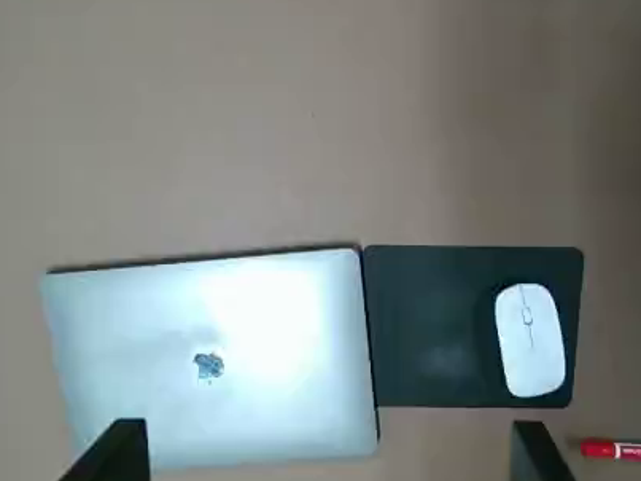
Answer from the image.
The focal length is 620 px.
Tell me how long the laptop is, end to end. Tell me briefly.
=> About 30.6 centimeters, I think.
